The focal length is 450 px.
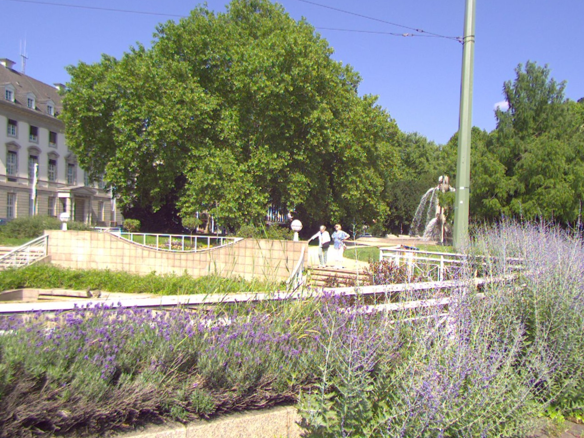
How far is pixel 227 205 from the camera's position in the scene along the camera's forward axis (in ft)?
93.5

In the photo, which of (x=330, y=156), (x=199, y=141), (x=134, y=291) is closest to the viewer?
(x=134, y=291)

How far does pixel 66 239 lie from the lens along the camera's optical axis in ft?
65.9

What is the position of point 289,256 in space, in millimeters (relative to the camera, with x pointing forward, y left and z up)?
(16906, 87, -1379)

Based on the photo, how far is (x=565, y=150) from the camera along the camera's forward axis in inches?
1573

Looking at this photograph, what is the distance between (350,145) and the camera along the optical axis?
35.2 m

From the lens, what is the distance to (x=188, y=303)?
15.7 m

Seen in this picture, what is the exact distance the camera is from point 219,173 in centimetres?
2954

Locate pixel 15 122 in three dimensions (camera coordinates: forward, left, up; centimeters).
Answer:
(5283, 3263, 1098)

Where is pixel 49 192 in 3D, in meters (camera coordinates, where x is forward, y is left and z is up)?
(58.42, 31.81, 3.28)

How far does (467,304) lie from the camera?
3905mm

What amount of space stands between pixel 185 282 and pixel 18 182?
153 feet

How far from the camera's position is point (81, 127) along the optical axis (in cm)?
3210

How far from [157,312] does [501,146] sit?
3523 cm

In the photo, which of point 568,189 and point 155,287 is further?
point 568,189

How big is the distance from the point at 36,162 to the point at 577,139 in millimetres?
59306

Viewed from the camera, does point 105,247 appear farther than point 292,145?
No

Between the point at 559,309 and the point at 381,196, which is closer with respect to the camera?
the point at 559,309

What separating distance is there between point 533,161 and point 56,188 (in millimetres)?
55701

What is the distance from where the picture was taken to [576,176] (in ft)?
121

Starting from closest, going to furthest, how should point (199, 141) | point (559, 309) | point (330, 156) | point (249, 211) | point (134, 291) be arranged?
point (559, 309), point (134, 291), point (249, 211), point (199, 141), point (330, 156)

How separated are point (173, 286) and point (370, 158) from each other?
24.4m

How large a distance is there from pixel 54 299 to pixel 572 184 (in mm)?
37662
